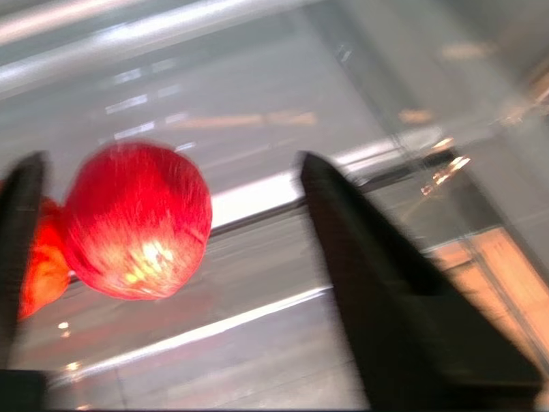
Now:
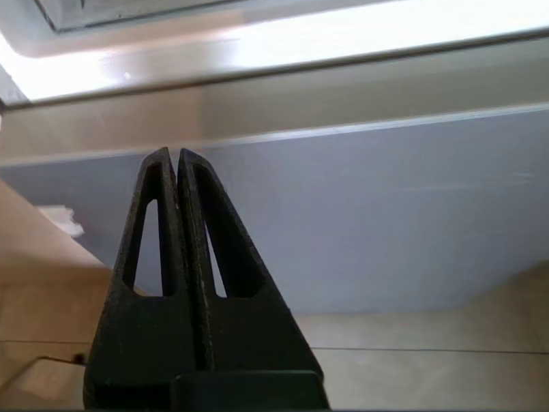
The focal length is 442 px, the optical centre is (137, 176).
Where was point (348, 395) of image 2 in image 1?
out of view
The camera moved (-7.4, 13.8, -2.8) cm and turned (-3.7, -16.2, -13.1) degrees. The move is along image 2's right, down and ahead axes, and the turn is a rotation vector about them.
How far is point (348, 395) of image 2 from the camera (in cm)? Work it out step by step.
In image 1: out of view, so can't triangulate
Depth ≈ 92.3 cm
